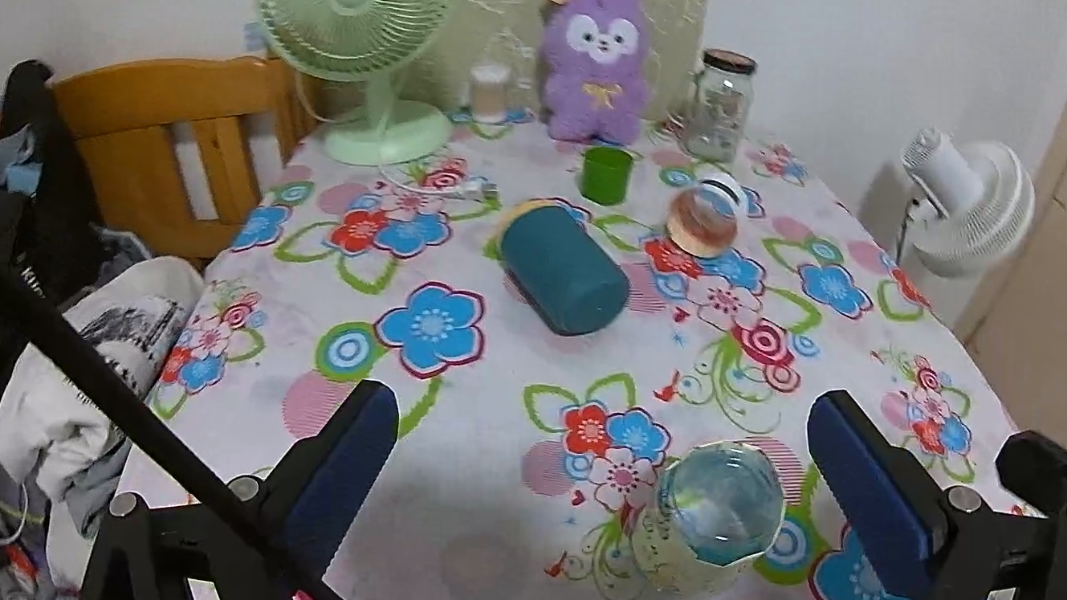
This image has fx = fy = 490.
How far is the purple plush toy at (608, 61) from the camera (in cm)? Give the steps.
Real span ≈ 12.3 cm
Edge pixels: (547, 62), (642, 61)
Span in pixels = √((642 − 547)² + (62 − 61)²) = 95 px
Depth = focal length × real span / span in pixels = 490 × 12.3 / 95 = 63.4 cm
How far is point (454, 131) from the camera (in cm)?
62.8
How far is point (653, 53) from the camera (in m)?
0.69
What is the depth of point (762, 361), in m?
0.36
